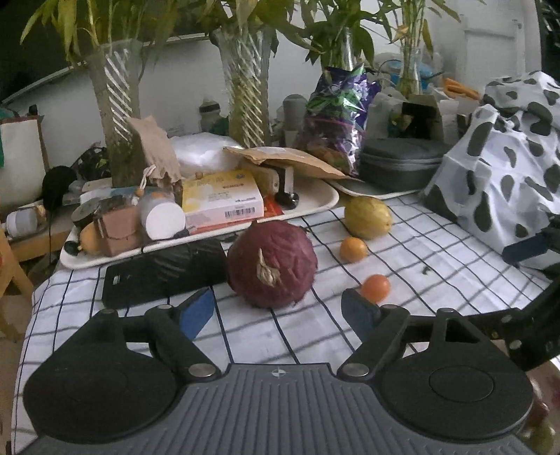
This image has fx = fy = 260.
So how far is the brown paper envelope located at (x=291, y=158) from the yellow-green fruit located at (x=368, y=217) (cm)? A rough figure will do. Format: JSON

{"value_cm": 12}

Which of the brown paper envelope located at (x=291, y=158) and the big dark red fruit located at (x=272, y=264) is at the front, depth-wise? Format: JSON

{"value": "big dark red fruit"}

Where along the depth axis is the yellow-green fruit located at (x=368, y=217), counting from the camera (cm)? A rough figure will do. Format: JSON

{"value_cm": 29}

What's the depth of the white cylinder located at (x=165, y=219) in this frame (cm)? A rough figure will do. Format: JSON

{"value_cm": 29}

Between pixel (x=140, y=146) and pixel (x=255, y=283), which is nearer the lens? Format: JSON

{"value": "pixel (x=255, y=283)"}

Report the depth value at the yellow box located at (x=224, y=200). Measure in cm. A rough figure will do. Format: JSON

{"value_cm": 34}

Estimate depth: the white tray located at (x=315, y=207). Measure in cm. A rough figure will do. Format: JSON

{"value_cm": 38}

